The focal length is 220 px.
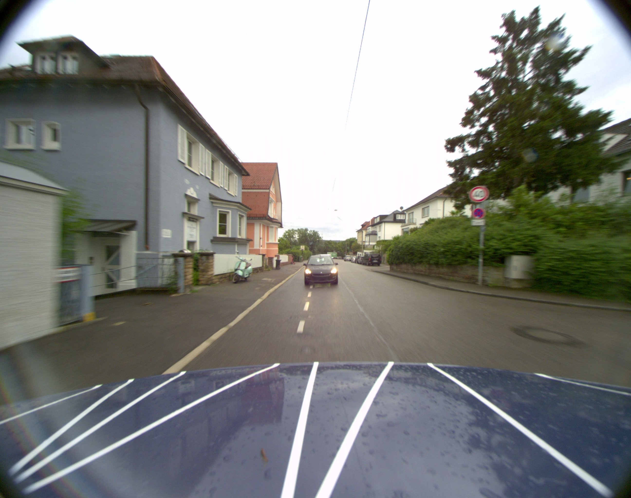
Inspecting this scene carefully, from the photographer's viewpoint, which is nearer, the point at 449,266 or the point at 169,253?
the point at 169,253

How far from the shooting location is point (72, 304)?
3981 mm

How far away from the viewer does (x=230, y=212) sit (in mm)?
13554

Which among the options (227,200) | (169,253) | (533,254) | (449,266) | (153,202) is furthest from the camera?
(227,200)

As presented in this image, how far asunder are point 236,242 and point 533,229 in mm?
14168

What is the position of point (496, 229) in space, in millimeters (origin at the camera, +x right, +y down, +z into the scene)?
(7048, -858, 8709)

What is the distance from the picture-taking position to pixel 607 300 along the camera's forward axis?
5.89 metres

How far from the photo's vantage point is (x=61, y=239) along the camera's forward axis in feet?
12.5

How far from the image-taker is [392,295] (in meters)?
8.27

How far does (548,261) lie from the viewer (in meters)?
6.91

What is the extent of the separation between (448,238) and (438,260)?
46.5 inches

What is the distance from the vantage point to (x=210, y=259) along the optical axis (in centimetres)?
882

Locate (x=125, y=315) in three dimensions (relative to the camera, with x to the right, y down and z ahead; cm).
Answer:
(-461, 153, 534)

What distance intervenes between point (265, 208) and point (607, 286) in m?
22.7

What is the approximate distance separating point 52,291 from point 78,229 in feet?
3.68

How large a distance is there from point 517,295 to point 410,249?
23.7 feet

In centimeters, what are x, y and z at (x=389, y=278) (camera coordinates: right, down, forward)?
(464, 173, 1405)

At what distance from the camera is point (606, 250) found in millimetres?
6046

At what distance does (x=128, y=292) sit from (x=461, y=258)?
1343 cm

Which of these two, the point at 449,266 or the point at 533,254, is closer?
the point at 533,254

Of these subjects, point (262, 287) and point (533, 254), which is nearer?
point (533, 254)

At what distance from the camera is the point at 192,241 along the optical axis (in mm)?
10897

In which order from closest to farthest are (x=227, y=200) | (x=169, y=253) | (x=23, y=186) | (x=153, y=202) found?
(x=23, y=186) < (x=153, y=202) < (x=169, y=253) < (x=227, y=200)
